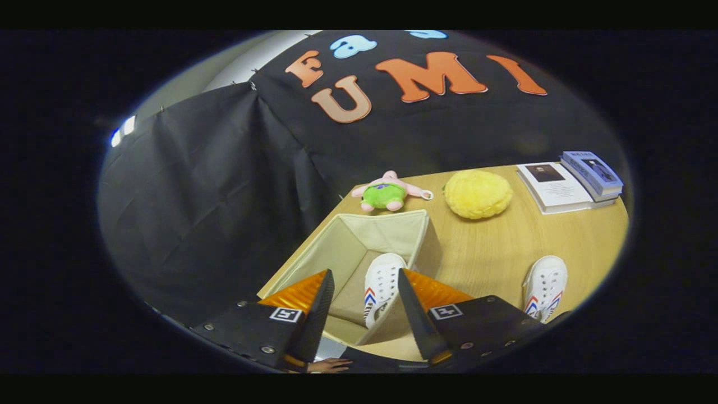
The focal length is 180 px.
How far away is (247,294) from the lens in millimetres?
696

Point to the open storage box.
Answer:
(336, 247)

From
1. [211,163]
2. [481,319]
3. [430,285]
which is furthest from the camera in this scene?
[211,163]

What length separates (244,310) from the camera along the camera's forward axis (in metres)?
0.08

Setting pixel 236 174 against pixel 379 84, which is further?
pixel 236 174

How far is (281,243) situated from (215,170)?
1.544ft

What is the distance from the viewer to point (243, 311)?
0.247ft

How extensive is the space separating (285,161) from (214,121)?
0.42 m

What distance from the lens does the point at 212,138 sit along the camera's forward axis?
0.51 m

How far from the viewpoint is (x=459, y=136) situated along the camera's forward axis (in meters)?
0.41

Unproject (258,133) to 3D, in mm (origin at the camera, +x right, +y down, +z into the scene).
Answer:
(-385, -433, 648)

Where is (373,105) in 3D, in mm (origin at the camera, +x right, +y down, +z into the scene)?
(103, -422, 492)

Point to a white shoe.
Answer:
(382, 286)

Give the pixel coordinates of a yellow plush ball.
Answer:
(478, 193)

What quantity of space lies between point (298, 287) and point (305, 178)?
781mm

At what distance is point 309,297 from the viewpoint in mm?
103

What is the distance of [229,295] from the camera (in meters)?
0.64

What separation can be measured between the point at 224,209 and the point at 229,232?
10.0 cm

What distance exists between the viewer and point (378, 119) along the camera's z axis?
52.7cm

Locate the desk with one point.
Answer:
(505, 247)

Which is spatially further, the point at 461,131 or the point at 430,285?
the point at 461,131
